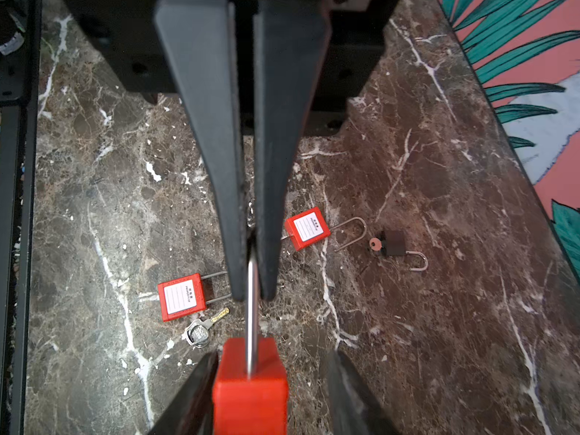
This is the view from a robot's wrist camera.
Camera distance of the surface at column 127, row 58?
0.08 m
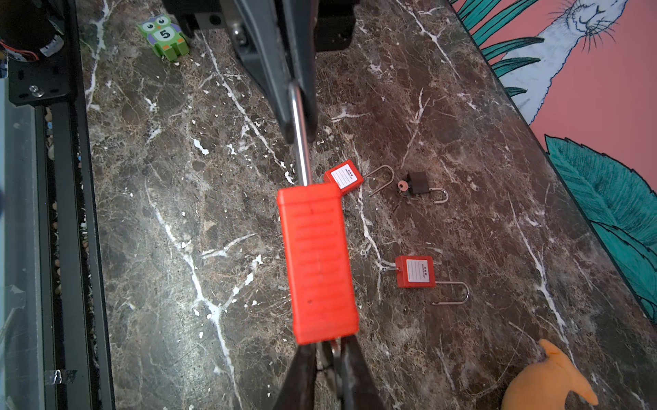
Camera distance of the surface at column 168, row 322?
0.27 m
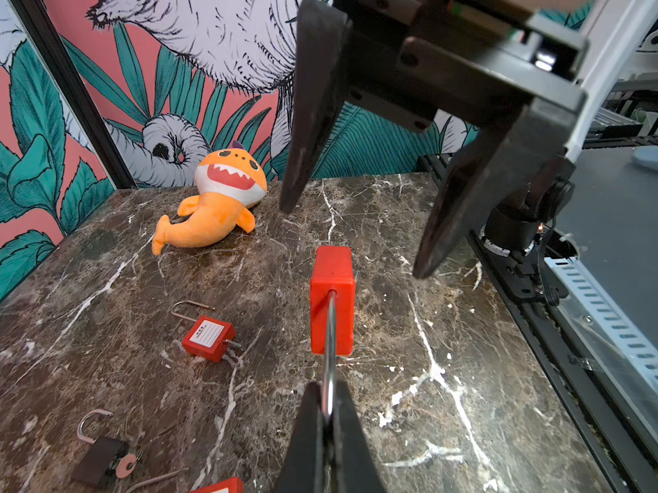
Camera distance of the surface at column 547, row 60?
0.11 m
